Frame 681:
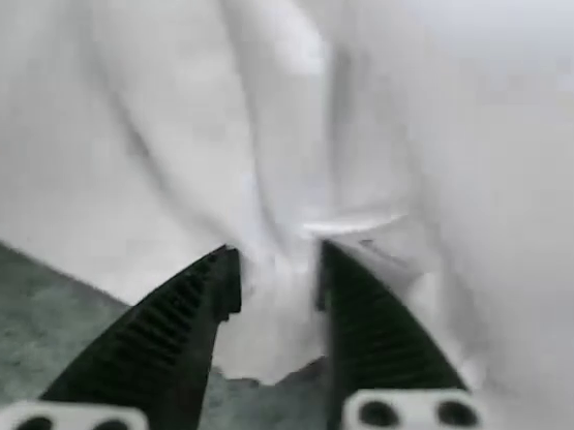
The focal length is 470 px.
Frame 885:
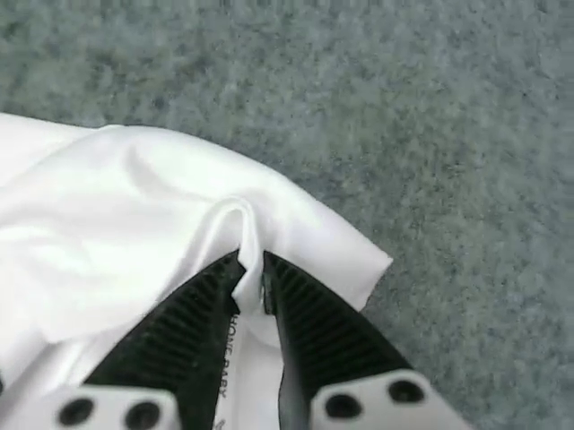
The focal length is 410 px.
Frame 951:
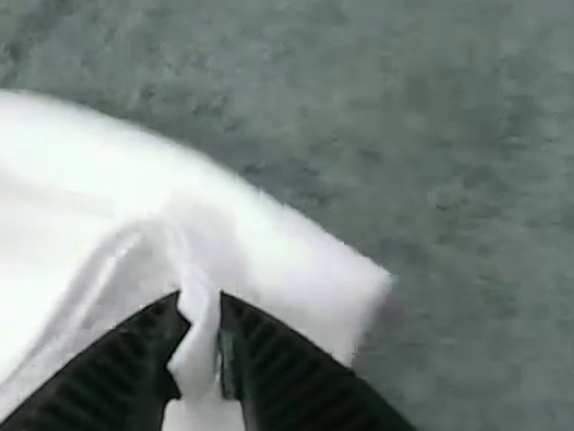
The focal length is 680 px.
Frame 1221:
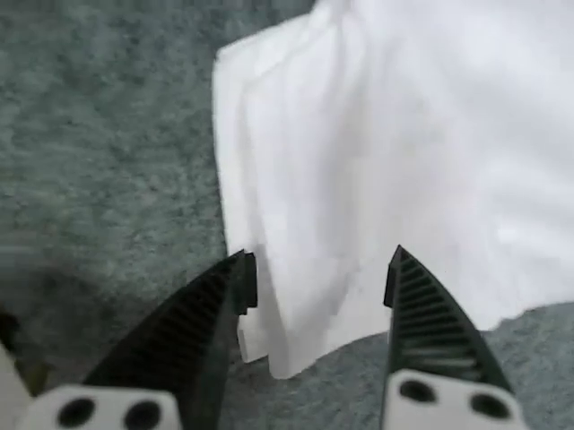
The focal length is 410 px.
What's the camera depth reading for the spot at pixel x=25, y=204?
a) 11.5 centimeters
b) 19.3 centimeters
a)
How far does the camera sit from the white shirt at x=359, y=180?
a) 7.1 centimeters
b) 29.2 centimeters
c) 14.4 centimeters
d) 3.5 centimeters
c)
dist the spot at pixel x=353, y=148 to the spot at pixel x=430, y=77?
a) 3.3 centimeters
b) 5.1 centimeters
a)
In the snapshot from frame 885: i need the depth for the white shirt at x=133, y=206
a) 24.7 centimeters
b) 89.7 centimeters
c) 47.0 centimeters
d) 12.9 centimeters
d)
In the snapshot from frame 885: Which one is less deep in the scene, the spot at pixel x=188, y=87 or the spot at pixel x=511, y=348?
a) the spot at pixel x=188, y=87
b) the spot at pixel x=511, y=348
a)
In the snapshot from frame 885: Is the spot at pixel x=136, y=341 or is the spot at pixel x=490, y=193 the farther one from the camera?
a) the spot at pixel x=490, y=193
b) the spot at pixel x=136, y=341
a)
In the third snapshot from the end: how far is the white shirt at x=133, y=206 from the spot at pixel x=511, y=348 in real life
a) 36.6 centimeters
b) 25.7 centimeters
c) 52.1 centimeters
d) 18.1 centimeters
d)
